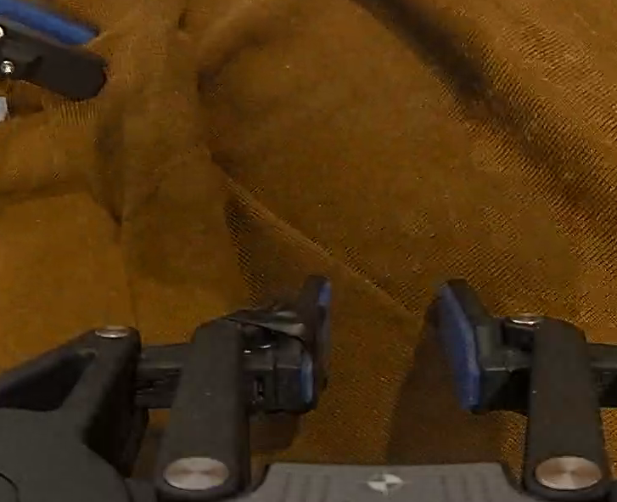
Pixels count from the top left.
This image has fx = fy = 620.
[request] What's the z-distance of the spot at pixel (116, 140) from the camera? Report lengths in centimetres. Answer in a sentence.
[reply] The spot at pixel (116, 140) appears at a camera distance of 19.3 centimetres.
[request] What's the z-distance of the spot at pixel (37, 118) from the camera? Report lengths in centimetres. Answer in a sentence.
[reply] The spot at pixel (37, 118) appears at a camera distance of 20.8 centimetres.
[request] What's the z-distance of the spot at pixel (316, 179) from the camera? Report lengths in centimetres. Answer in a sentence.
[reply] The spot at pixel (316, 179) appears at a camera distance of 17.9 centimetres.
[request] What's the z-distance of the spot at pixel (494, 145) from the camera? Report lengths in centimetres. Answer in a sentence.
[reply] The spot at pixel (494, 145) appears at a camera distance of 16.4 centimetres.
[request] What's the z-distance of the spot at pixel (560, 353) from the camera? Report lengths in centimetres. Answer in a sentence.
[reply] The spot at pixel (560, 353) appears at a camera distance of 8.4 centimetres.
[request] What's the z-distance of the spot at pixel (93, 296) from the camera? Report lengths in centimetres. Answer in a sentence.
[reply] The spot at pixel (93, 296) appears at a camera distance of 19.3 centimetres.
